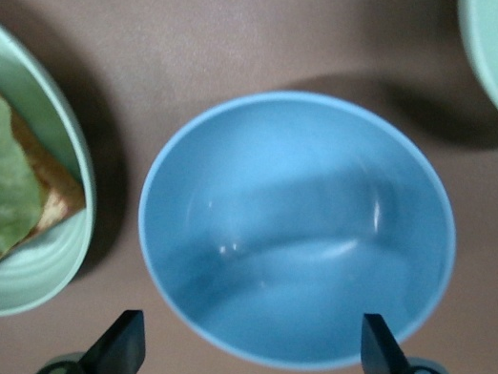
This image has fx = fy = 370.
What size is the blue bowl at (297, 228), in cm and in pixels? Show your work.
Real size ≈ 13.2 cm
Opposite edges: (139, 230), (455, 230)
Size in the image = 455 - 139 = 316 px
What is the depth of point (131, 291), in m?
0.249
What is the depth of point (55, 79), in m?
0.197
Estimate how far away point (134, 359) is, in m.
0.142
